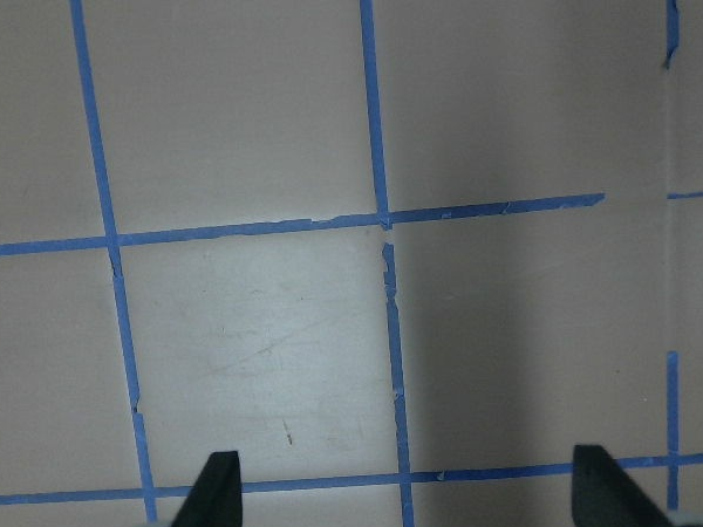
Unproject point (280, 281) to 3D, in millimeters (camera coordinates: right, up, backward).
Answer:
(-63, -16, -481)

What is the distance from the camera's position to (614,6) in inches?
17.02

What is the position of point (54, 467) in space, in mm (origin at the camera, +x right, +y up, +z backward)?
(-282, -194, -520)

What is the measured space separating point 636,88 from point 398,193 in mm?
213

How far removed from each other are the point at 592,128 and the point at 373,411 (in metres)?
0.31

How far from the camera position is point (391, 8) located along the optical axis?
44.2cm

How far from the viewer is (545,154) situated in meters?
0.45

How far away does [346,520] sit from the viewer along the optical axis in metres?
0.51

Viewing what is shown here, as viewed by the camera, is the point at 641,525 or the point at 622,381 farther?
the point at 622,381

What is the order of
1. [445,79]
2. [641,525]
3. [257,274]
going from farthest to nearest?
[257,274]
[445,79]
[641,525]

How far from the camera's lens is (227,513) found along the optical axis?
13.2 cm

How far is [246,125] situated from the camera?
463 millimetres

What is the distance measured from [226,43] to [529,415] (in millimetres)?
416

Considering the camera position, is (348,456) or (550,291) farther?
(348,456)

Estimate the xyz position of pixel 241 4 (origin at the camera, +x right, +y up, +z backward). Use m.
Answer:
(-0.091, 0.215, -0.449)

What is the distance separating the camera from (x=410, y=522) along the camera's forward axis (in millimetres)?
507

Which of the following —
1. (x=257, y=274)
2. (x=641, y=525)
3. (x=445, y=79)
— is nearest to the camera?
(x=641, y=525)

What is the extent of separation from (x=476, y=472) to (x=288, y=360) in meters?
0.20

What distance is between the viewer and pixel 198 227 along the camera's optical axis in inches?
18.84

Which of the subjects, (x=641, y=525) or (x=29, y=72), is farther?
(x=29, y=72)

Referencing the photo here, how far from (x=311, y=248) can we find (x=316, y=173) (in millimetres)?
65

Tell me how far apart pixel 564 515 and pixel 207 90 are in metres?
0.50

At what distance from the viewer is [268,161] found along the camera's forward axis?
46.7cm
